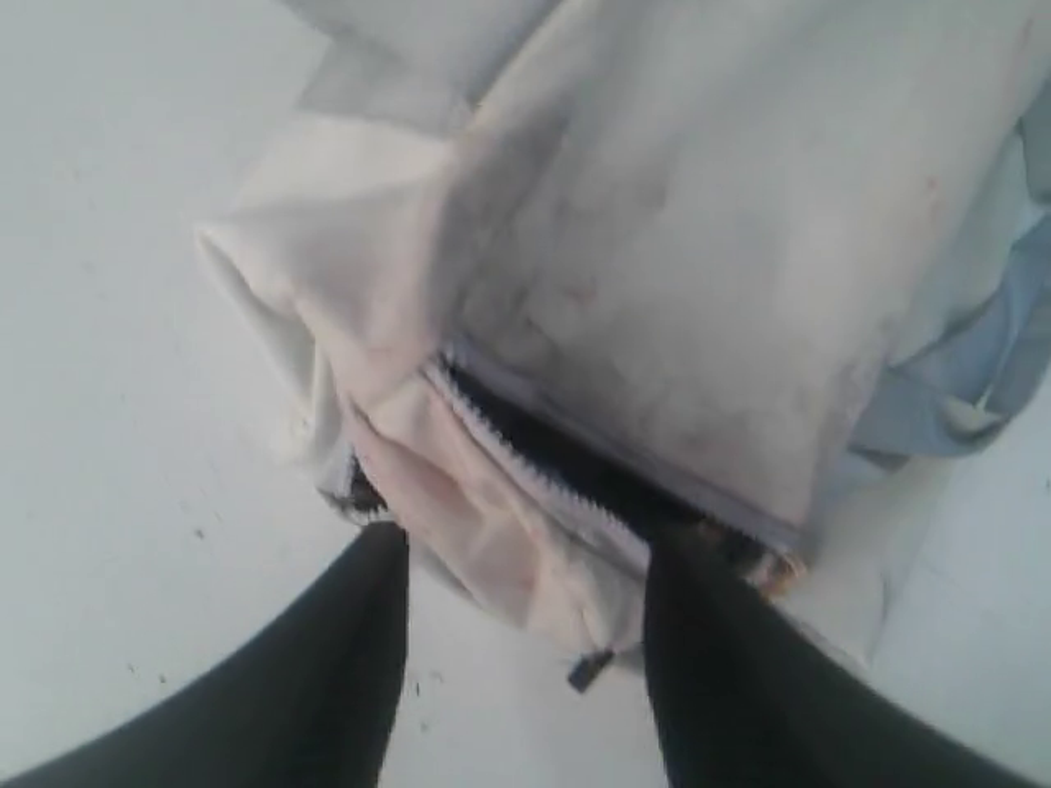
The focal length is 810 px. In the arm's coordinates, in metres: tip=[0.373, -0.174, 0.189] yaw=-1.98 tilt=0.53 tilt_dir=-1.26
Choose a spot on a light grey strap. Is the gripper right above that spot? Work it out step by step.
Light grey strap: pixel (946, 401)
Going straight down, the gripper lands at: (320, 442)
Error right in the image ≈ 0.285 m
Error up in the image ≈ 0.008 m
Image right, in the arm's axes = (cos(yaw), sin(yaw)) = (cos(-1.98), sin(-1.98)) = (-0.398, -0.917)
Image up, in the arm's axes = (-sin(yaw), cos(yaw)) = (0.917, -0.398)
Move = error right · image right + error up · image up = 0.285 · (-0.398, -0.917) + 0.008 · (0.917, -0.398) = (-0.106, -0.265) m
Goal = tip + move = (0.373, -0.174) + (-0.106, -0.265) = (0.267, -0.439) m
Length of the move = √((-0.106)² + (-0.265)²) = 0.285 m
Lined up (within 0.02 m)? 0.285 ≥ 0.02, so no
